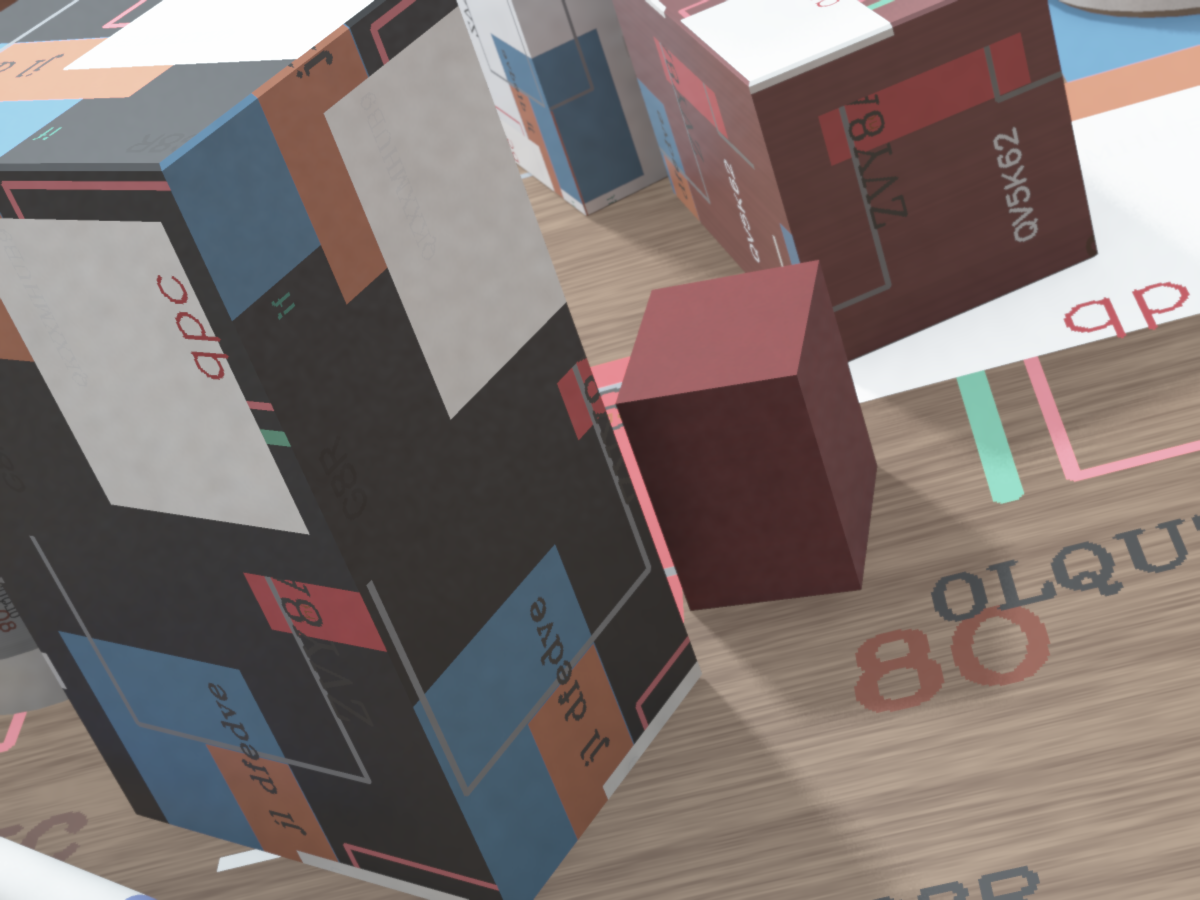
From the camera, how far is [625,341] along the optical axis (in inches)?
19.51

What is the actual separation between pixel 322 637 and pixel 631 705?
0.069 metres

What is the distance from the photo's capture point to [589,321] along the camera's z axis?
51.0cm

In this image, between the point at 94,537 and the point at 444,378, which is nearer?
the point at 444,378

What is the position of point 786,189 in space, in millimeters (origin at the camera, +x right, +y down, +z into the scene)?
(40, -56, 430)

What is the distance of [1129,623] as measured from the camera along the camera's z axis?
0.354 metres

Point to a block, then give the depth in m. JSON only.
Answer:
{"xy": [751, 437], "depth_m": 0.369}

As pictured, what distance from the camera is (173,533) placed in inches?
12.61

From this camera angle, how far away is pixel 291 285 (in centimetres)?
28.4

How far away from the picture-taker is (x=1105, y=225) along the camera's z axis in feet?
1.544

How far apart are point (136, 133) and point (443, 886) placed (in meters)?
0.141

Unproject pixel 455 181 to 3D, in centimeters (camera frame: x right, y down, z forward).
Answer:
(-2.2, -4.2, 31.0)

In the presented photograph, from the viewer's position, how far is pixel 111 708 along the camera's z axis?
0.372 m

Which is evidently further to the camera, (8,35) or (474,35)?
(474,35)

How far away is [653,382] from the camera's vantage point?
37.3 cm

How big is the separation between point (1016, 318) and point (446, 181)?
0.183 metres

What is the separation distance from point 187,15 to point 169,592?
0.308 ft

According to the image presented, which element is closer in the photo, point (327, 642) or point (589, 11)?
point (327, 642)
